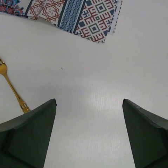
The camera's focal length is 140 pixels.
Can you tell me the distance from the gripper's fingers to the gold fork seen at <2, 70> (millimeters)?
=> 290
